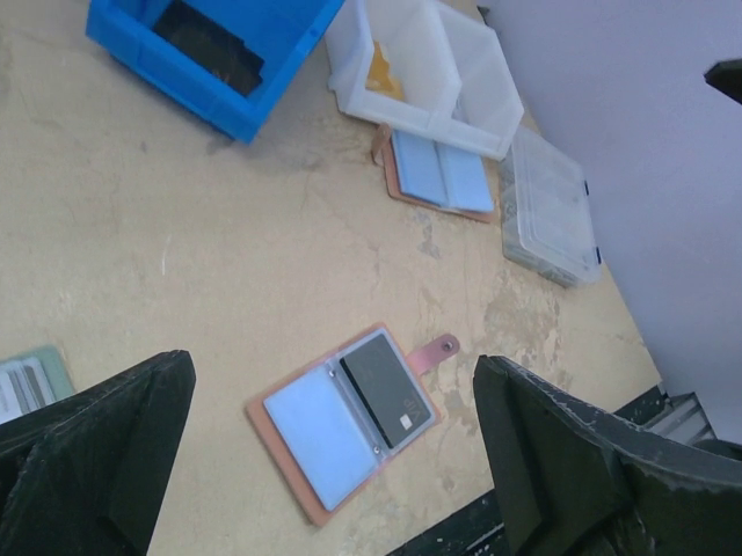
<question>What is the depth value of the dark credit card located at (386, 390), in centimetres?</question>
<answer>Depth: 42.6 centimetres.</answer>
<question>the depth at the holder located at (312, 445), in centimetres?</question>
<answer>I'd estimate 37.9 centimetres.</answer>
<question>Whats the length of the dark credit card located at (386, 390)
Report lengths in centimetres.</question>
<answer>I'd guess 8.6 centimetres.</answer>
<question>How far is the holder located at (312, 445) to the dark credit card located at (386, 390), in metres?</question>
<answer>About 0.082 metres, straight-line.</answer>
